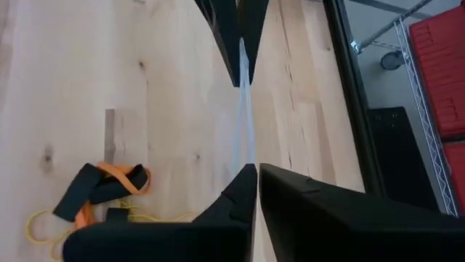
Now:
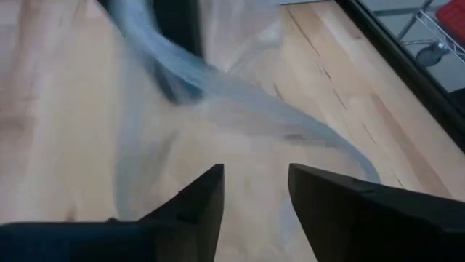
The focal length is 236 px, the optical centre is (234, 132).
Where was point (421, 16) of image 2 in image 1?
[398, 24]
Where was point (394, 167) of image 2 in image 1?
[310, 164]
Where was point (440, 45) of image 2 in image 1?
[404, 54]
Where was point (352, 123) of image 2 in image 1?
[294, 123]
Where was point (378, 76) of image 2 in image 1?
[328, 89]
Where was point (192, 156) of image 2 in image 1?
[162, 121]
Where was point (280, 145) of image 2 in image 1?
[234, 129]
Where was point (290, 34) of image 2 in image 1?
[273, 27]
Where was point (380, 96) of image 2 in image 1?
[323, 106]
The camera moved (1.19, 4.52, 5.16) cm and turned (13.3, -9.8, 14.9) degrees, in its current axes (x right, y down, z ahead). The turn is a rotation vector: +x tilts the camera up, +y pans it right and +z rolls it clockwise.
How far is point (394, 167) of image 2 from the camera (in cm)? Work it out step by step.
In image 1: (310, 164)
Lens distortion: small
Without the rotation = (310, 164) rotated by (-13.3, 9.8, -14.9) degrees = (377, 197)
Parallax in y = 197 − 167 = 30 px
Pixels from centre = 197 − 132 = 65 px
Depth = (focal length × move down − pixels from centre × move ahead) / parallax = (236 × 4.52 − 65 × 5.16) / 30 = (1066.72 − 335.4) / 30 = 731.32 / 30 = 24.4 cm
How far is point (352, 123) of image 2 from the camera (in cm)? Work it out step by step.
In image 1: (294, 123)
Lens distortion: small
Without the rotation = (294, 123) rotated by (-13.3, 9.8, -14.9) degrees = (343, 157)
Parallax in y = 157 − 123 = 34 px
Pixels from centre = 157 − 132 = 25 px
Depth = (focal length × move down − pixels from centre × move ahead) / parallax = (236 × 4.52 − 25 × 5.16) / 34 = (1066.72 − 129) / 34 = 937.72 / 34 = 27.6 cm
